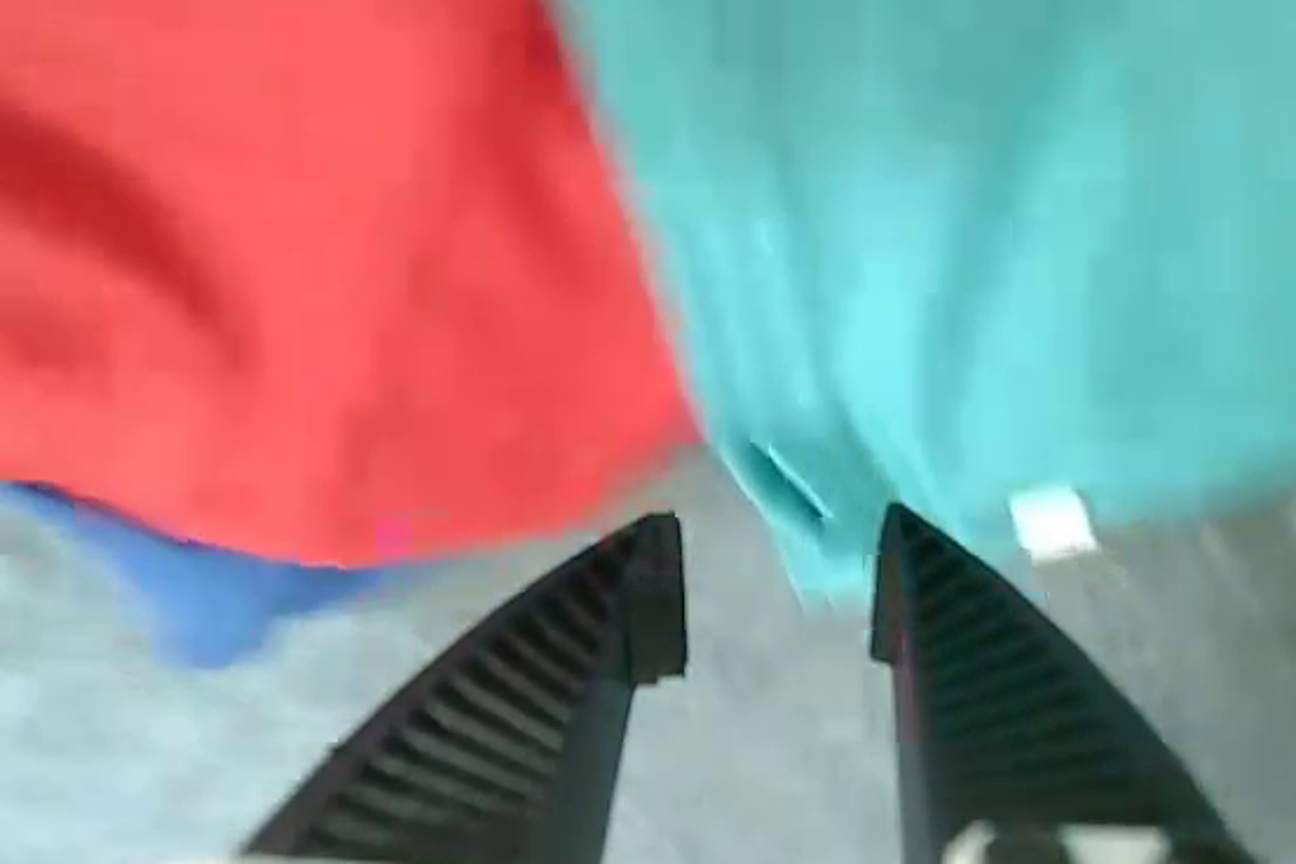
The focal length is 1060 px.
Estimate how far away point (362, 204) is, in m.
0.173
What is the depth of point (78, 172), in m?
0.169
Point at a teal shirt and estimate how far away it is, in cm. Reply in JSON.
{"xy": [1055, 139], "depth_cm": 19.3}
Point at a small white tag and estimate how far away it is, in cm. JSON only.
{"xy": [1048, 513], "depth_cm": 22.0}
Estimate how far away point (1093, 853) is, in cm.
7.6
